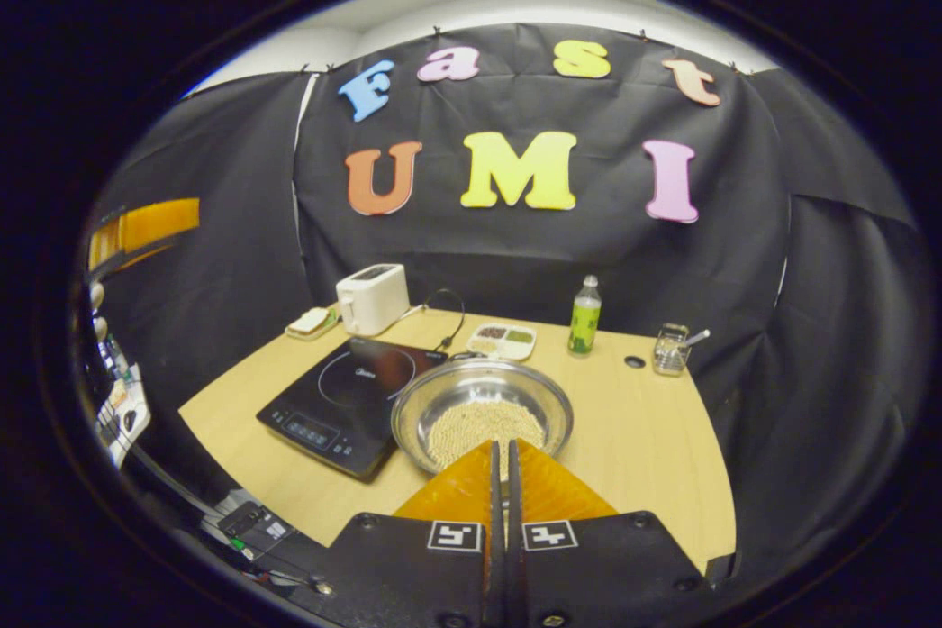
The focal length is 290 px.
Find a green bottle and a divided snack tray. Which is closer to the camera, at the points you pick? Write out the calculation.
Green bottle: pixel (584, 315), depth ≈ 63.0 cm
Divided snack tray: pixel (502, 341), depth ≈ 72.2 cm
Comparison: 63.0 < 72.2
Closer to the camera: green bottle
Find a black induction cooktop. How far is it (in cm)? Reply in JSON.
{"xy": [344, 395], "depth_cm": 45.0}
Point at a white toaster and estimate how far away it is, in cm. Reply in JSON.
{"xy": [371, 297], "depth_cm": 69.8}
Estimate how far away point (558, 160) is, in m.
0.728
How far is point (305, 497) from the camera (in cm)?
28.9
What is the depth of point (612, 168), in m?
0.693
